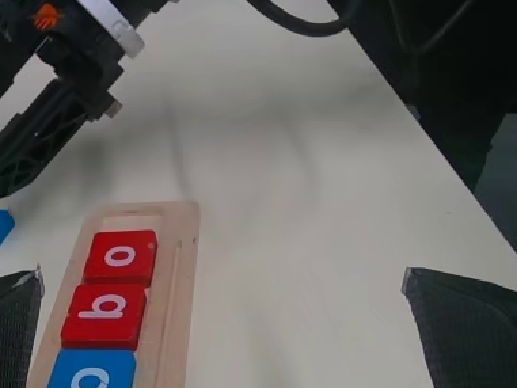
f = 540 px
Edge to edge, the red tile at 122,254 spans 34 millimetres.
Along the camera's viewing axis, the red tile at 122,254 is 272 millimetres out.
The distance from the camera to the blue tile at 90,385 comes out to 211 millimetres.
